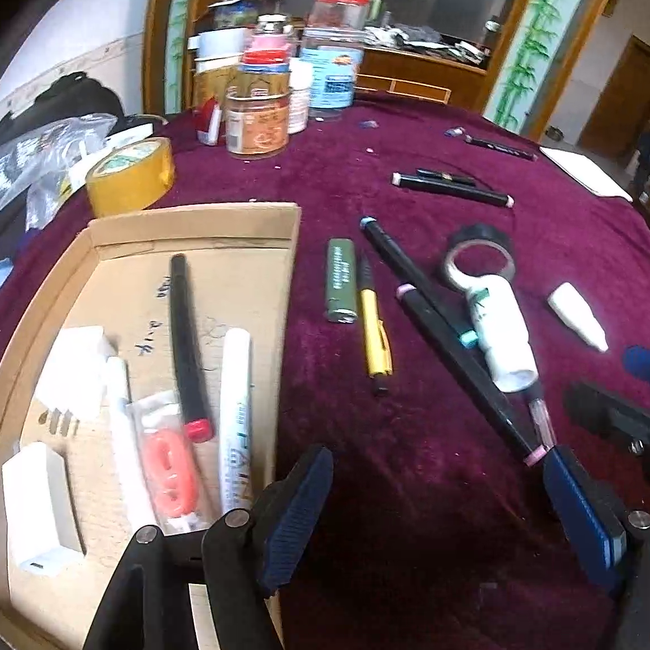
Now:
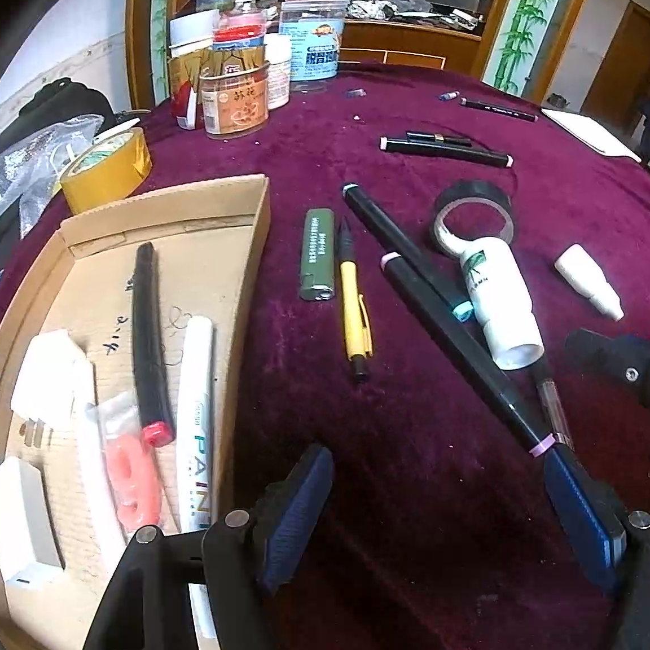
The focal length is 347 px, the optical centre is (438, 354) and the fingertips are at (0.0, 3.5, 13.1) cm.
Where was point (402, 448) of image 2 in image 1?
[416, 455]
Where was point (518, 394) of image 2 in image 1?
[515, 412]
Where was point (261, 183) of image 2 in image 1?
[293, 211]
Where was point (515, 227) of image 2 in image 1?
[515, 267]
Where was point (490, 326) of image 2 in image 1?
[491, 353]
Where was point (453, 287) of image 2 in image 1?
[459, 317]
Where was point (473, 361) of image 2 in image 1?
[477, 383]
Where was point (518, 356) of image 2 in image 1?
[515, 380]
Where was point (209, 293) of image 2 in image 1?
[243, 308]
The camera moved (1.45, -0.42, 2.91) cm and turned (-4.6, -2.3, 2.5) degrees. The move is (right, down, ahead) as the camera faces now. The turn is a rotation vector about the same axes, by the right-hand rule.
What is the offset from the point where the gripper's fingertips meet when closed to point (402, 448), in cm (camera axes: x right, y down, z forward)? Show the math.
Match in image 1: (416, 455)
Lens distortion: small
Corrected for the turn = (416, 455) rotated by (4.6, 2.3, -2.5) degrees = (434, 426)
Parallax in x = 434 - 402 = 32 px
Pixels from centre = 434 - 438 = -4 px
Depth = (focal length * move right - pixels from centre * move ahead) / parallax = (347 * 1.45 - (-4) * 2.91) / 32 = (503.15 - (-11.64)) / 32 = 514.79 / 32 = 16.1 cm
Right of the camera = (x - centre x) * depth / focal length = (402 - 438) * 16.1 / 347 = -1.7 cm
Down from the camera = (y - centre y) * depth / focal length = (448 - 354) * 16.1 / 347 = 4.4 cm
Offset = (right, down, depth) - fingertips = (-1.7, 4.4, 16.1) - (0.0, 3.5, 13.1) = (-1.7, 0.9, 3.0) cm
Between the fingers? no
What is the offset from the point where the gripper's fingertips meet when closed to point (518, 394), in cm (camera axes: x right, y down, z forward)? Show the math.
Match in image 1: (515, 412)
Lens distortion: too large to triangulate
Depth ~ 17.5 cm
Right of the camera = (x - centre x) * depth / focal length = (518 - 438) * 17.5 / 347 = 4.0 cm
Down from the camera = (y - centre y) * depth / focal length = (394 - 354) * 17.5 / 347 = 2.0 cm
Offset = (right, down, depth) - fingertips = (4.0, 2.0, 17.5) - (0.0, 3.5, 13.1) = (4.0, -1.5, 4.4) cm
Between the fingers? no
